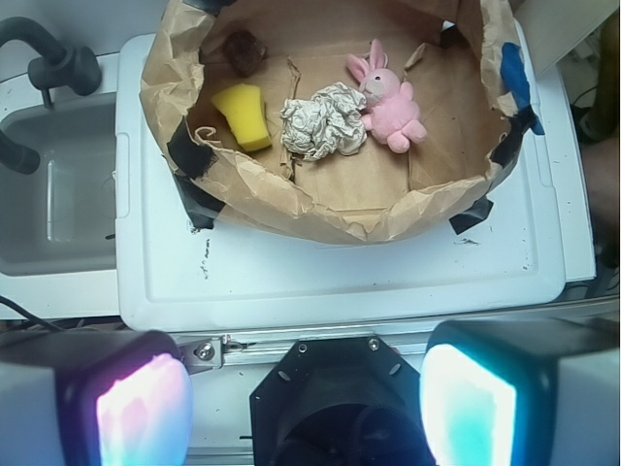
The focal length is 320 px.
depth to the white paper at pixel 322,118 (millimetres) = 250
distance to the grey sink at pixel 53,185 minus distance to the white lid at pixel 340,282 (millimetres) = 50
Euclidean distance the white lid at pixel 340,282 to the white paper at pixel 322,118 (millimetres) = 136
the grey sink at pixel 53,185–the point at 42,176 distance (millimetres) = 18
